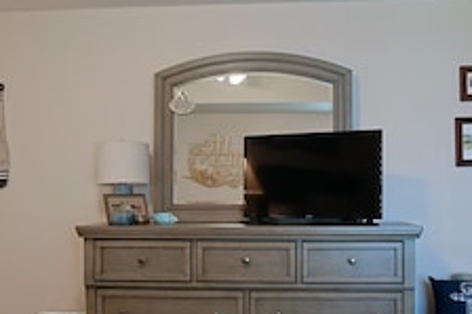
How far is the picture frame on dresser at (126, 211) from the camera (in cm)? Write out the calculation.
Edge pixels: (104, 209), (148, 209)
Physical size ≈ 25.4 cm
Apparent size = 148 − 104 = 44 px
Focal length ≈ 590 px
Depth = focal length × physical size ÷ apparent size = 590 × 25.4 ÷ 44 = 340.6 cm
